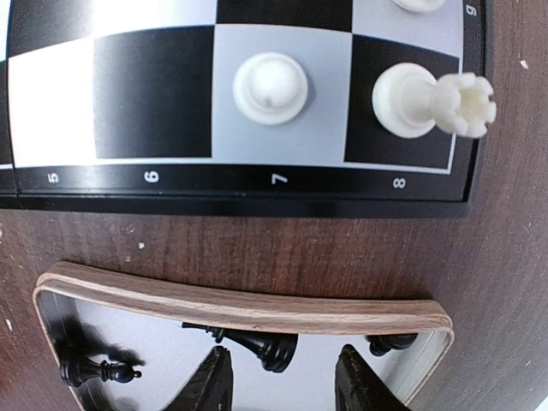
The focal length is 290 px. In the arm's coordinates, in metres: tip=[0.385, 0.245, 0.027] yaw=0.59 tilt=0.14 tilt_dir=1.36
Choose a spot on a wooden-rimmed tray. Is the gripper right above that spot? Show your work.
Wooden-rimmed tray: at (249, 304)
Spot straight below the gripper: (283, 359)
Offset right in the image ≈ -0.010 m
Offset up in the image ≈ 0.021 m
Image right, in the arm's axes = (cos(yaw), sin(yaw)) = (cos(0.59), sin(0.59)) = (0.831, 0.556)
Image up, in the arm's axes = (-sin(yaw), cos(yaw)) = (-0.556, 0.831)
Move = offset right × image right + offset up × image up = -0.010 × (0.831, 0.556) + 0.021 × (-0.556, 0.831) = (-0.020, 0.012) m
Goal = tip + move = (0.385, 0.245) + (-0.020, 0.012) = (0.365, 0.257) m
Distance to move = √((-0.020)² + 0.012²) = 0.023 m
Lined up (within 0.02 m)? 0.023 ≥ 0.02, so no
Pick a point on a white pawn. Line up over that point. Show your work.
White pawn: at (271, 88)
Spot straight below the gripper: (283, 359)
Offset right in the image ≈ -0.002 m
Offset up in the image ≈ 0.085 m
Image right, in the arm's axes = (cos(yaw), sin(yaw)) = (cos(0.59), sin(0.59)) = (0.831, 0.556)
Image up, in the arm's axes = (-sin(yaw), cos(yaw)) = (-0.556, 0.831)
Move = offset right × image right + offset up × image up = -0.002 × (0.831, 0.556) + 0.085 × (-0.556, 0.831) = (-0.049, 0.070) m
Goal = tip + move = (0.385, 0.245) + (-0.049, 0.070) = (0.336, 0.315) m
Distance to move = √((-0.049)² + 0.070²) = 0.085 m
Lined up before the move (within 0.02 m)? 0.085 ≥ 0.02, so no
